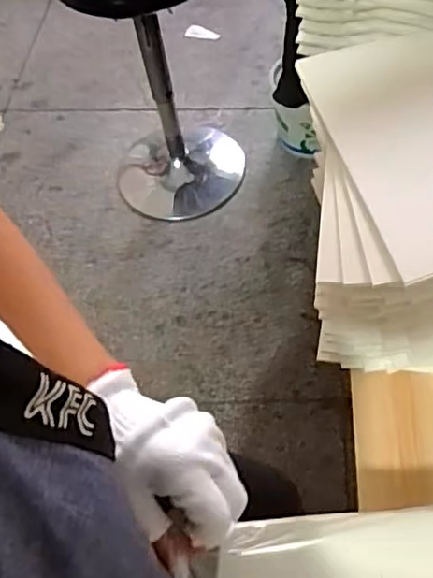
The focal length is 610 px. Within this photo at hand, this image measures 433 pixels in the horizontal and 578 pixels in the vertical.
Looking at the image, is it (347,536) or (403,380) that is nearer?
(347,536)

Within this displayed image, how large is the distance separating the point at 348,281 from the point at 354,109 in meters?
0.180

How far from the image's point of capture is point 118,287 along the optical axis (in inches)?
68.42

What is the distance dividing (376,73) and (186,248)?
4.163 feet

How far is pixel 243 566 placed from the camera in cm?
43.1

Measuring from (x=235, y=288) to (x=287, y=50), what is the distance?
2.126ft

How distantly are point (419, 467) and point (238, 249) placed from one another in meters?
1.238

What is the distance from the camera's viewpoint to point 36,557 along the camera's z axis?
26.4cm

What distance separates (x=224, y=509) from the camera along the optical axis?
42.1cm

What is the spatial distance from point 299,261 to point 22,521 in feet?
4.835

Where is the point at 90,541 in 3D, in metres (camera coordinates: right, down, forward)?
(-0.049, 0.104, 0.286)

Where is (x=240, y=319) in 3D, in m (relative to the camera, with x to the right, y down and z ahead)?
(0.074, 0.073, 1.634)

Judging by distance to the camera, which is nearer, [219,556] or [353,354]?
[219,556]

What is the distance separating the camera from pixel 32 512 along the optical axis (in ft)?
0.873

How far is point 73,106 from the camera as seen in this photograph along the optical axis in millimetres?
2121

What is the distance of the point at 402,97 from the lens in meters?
0.520

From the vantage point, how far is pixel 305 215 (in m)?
1.773

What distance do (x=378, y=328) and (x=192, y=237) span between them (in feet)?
4.304

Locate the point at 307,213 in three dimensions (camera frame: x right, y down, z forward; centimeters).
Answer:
(27.4, -22.6, 177.6)

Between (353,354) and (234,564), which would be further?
(353,354)

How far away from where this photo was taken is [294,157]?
6.264 ft
